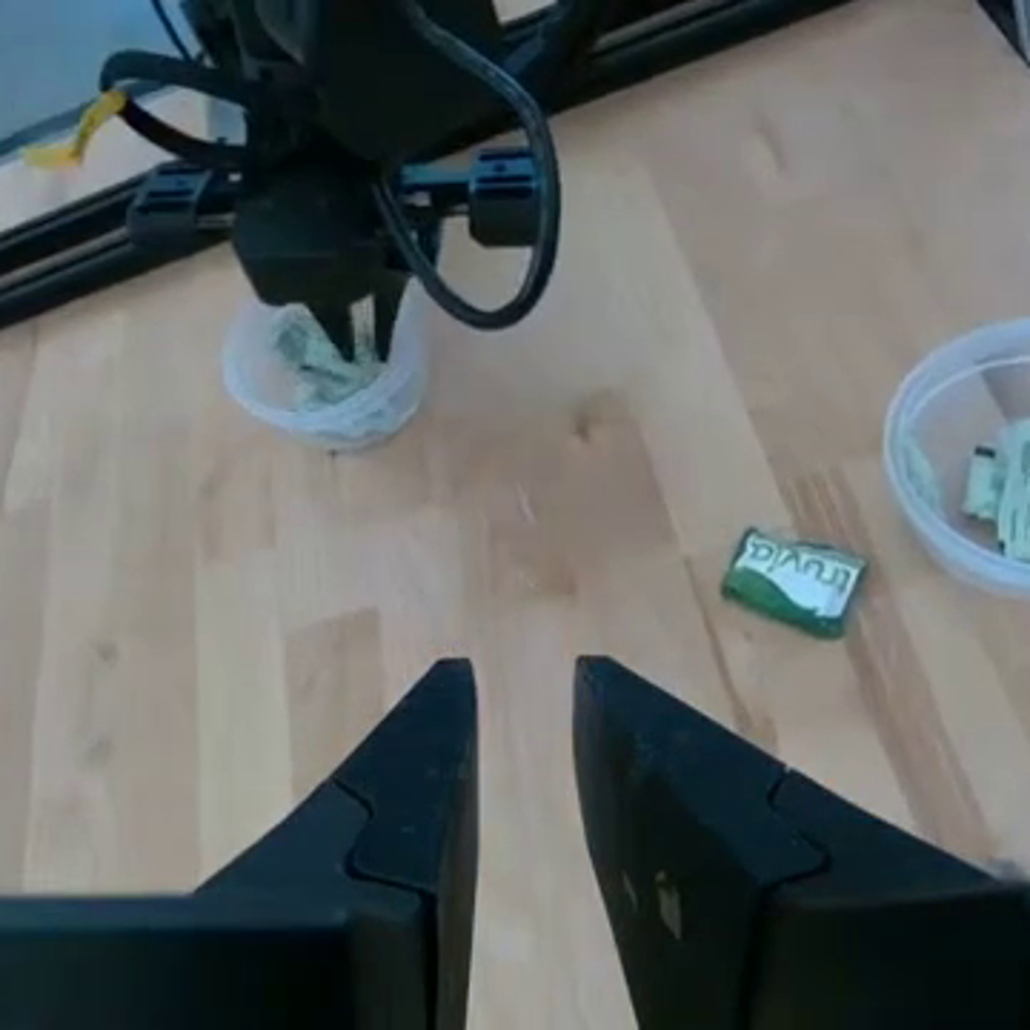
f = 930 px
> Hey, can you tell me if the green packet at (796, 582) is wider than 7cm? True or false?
false
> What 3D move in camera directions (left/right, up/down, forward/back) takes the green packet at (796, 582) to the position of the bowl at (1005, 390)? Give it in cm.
right by 9.5cm, up by 7.9cm and forward by 1.6cm
